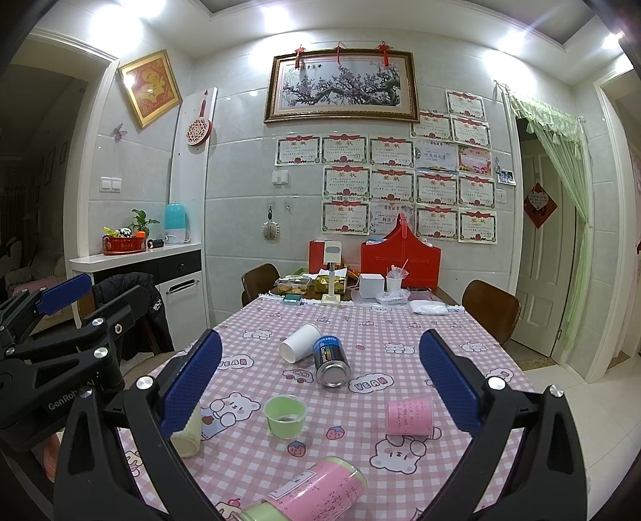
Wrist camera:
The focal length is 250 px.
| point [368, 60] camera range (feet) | 4 |
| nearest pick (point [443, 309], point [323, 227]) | point [443, 309] |
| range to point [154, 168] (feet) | 4 |
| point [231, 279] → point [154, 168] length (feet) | 3 |
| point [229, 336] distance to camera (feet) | 2 |
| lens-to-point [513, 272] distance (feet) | 4 |
